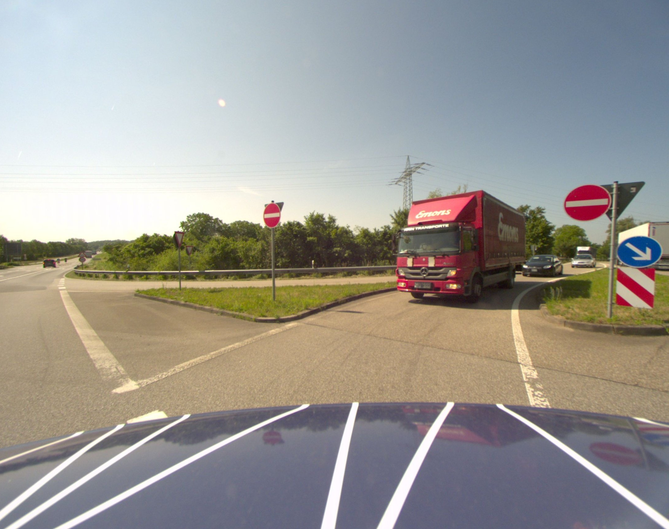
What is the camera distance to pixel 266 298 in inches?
421

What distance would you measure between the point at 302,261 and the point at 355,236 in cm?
577

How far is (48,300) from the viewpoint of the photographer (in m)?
13.1

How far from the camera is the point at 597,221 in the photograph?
5.14 meters

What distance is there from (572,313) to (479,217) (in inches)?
149

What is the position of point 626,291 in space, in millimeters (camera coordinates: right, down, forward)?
(5578, 519, 4917)

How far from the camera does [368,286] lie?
14.0 m

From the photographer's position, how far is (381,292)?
11742 mm

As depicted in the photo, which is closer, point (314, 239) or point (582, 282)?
point (582, 282)

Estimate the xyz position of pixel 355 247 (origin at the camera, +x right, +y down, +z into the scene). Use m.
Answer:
(2.29, -1.79, 28.95)

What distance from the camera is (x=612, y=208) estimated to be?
5.02 m

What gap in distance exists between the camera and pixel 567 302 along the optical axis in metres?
8.01

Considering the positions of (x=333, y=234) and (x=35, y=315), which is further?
(x=333, y=234)

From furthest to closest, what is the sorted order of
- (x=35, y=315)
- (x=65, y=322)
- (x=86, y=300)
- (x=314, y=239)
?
(x=314, y=239)
(x=86, y=300)
(x=35, y=315)
(x=65, y=322)

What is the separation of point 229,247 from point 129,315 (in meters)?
20.9

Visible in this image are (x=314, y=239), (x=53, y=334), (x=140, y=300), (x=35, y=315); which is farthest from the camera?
(x=314, y=239)

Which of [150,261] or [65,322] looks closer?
[65,322]

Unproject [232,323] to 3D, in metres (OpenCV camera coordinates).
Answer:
(-2.54, 1.49, 7.37)

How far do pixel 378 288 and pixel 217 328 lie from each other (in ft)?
24.9

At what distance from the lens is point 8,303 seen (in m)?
12.4

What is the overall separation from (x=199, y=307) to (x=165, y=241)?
48.9 metres

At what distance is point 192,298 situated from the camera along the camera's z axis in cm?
1166

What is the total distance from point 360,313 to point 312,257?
2188 centimetres
